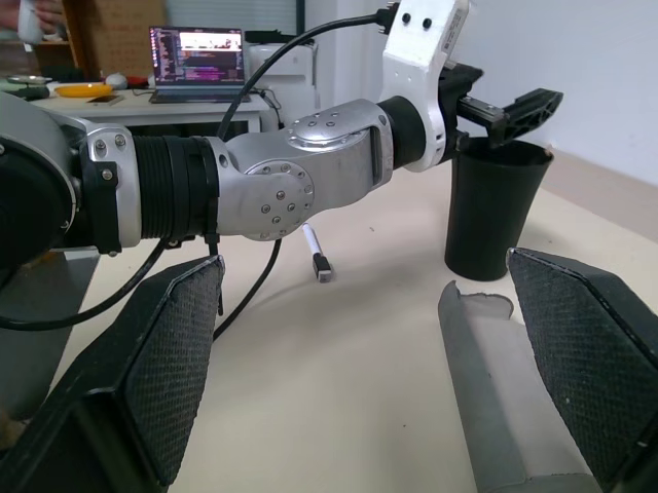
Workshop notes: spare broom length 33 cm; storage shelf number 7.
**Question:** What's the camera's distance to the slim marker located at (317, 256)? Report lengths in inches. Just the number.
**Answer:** 15.5

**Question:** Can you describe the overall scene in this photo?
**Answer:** A silver and black robot arm reaches across a pale tabletop, with its gripper at a black cup. A marker and a grey, curved piece of material also lie on the table, and two dark textured gripper fingers frame the view. In the background, an open laptop sits on another table near a yellow dish.

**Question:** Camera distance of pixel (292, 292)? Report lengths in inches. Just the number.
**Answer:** 14.0

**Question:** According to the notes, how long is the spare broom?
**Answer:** 33 cm

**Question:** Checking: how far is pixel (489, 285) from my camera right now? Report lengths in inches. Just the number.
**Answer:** 14.6

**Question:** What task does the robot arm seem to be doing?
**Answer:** It seems to be grasping or handling the black cup on the table.

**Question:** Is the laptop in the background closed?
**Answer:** No, it's open.

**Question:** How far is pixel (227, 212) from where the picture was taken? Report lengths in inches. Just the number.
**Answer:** 8.8

